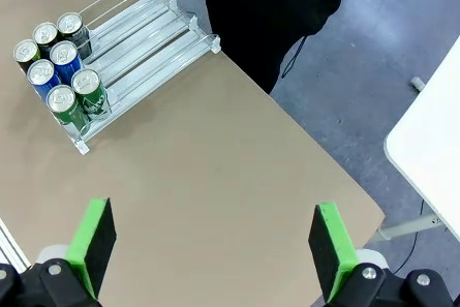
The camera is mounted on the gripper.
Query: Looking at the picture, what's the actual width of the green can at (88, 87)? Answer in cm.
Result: The real-world width of the green can at (88, 87) is close to 5.0 cm.
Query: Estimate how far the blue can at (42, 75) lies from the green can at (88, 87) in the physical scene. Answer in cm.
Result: The vector from the green can at (88, 87) to the blue can at (42, 75) has a length of 9.1 cm.
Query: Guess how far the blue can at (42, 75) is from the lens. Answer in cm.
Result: The estimated depth of the blue can at (42, 75) from the camera is 61.8 cm.
